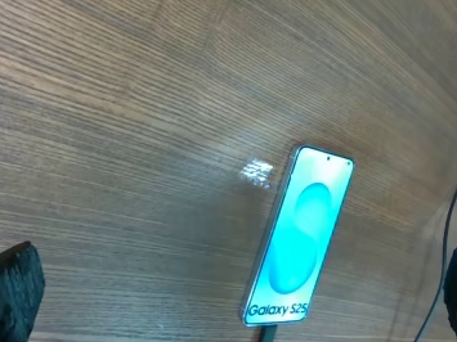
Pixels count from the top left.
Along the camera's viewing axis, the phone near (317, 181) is 33.1 cm out.
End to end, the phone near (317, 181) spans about 14.5 cm.
